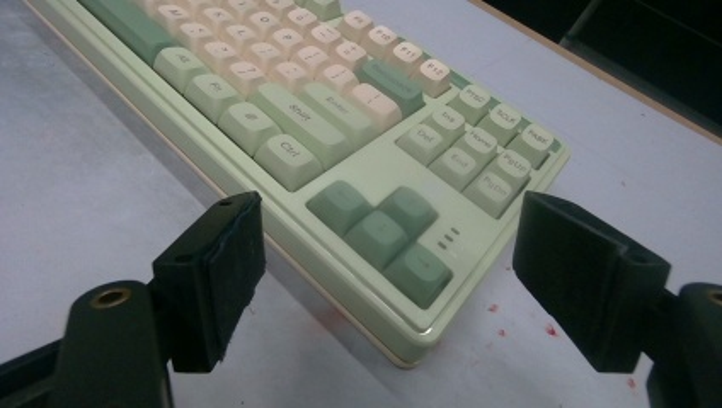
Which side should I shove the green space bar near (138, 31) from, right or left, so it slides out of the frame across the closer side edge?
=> right
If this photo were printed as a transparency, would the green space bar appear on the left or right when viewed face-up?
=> left
